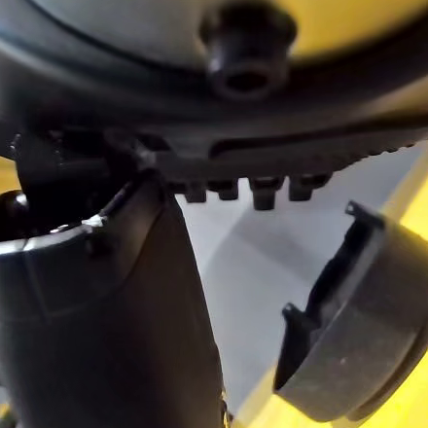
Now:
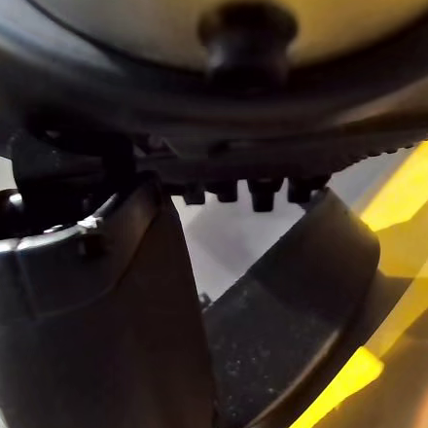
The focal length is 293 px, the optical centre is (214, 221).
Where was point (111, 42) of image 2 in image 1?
on the gripper
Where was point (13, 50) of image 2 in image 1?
on the gripper
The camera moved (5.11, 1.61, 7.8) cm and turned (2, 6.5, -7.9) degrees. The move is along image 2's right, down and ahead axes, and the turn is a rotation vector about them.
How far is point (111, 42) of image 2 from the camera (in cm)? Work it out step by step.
Same point in image 1: it moves with the camera, so can't triangulate
Depth: about 4.8 cm
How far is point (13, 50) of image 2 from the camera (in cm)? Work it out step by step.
Same point in image 1: it moves with the camera, so can't triangulate
Depth: about 5.0 cm
